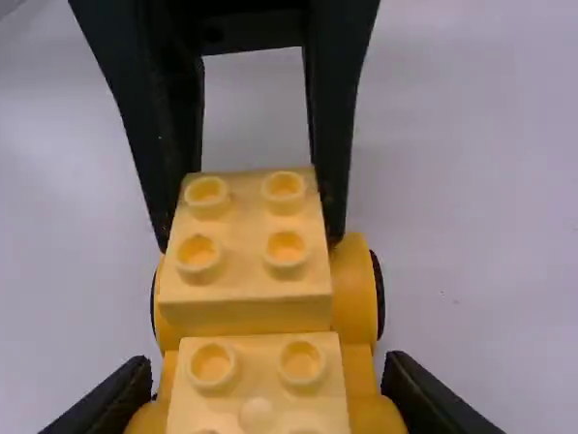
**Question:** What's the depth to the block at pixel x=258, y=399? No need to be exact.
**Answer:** about 3in

